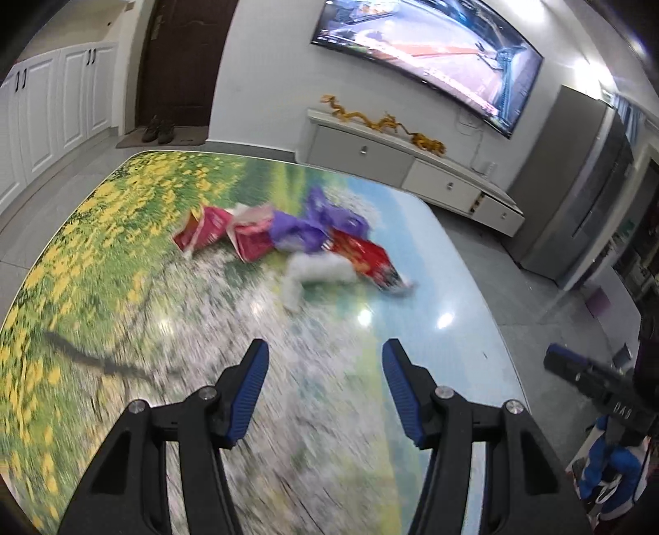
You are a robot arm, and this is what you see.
<question>is point 154,124 behind the bench at 124,264 depth-wise
Return JSON.</question>
<answer>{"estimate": true}</answer>
<question>is point 369,108 behind the trash at 297,243 depth-wise
Return JSON.</question>
<answer>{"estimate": true}</answer>
<question>is point 326,463 behind the white wad at 317,270 depth-wise
Return JSON.</question>
<answer>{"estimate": false}</answer>
<question>is point 444,258 behind point 196,361 depth-wise
Return JSON.</question>
<answer>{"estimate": true}</answer>
